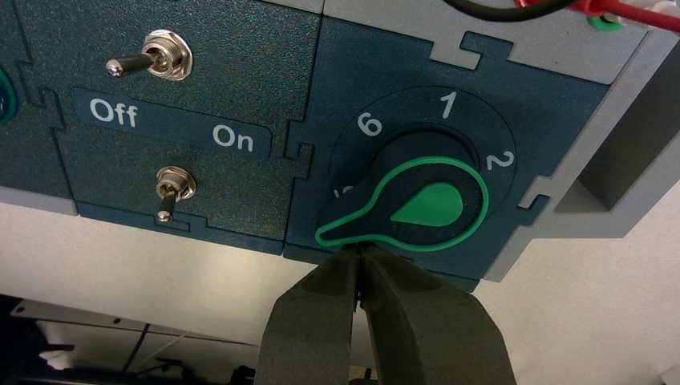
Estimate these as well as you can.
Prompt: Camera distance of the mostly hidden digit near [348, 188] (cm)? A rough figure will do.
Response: 14

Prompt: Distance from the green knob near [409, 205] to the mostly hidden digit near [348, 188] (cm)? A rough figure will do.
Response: 3

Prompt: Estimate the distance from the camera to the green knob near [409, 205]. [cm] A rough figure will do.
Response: 12

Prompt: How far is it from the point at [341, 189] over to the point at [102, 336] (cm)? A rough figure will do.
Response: 55

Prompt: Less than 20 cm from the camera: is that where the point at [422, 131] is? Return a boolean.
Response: True

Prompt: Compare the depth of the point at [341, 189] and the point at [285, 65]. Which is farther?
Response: point at [341, 189]

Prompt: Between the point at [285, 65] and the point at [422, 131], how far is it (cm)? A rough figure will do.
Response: 5

